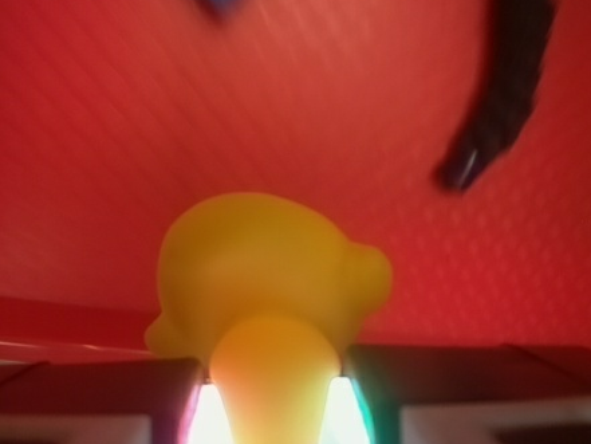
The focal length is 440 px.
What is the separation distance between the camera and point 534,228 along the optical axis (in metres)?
0.182

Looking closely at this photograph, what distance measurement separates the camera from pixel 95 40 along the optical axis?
0.441ft

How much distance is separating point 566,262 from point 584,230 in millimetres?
15

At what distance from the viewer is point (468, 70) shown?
0.514 feet

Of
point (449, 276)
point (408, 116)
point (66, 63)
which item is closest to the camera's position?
point (66, 63)

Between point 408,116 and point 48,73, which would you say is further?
point 408,116

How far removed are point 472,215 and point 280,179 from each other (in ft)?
0.252

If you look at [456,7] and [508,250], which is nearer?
[456,7]

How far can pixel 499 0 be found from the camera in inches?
5.84

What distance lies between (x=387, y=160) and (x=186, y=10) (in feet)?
0.280

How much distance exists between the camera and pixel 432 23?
0.490 feet

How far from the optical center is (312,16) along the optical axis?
143 mm

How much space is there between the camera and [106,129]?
144 mm

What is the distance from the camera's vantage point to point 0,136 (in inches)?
5.48

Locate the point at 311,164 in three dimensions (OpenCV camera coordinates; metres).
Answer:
(0.006, -0.021, 0.159)

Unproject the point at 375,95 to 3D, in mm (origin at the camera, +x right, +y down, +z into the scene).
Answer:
(28, -43, 154)

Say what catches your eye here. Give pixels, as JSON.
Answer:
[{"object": "bright yellow duck", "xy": [264, 295]}]

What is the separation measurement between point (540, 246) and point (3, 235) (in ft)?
0.689
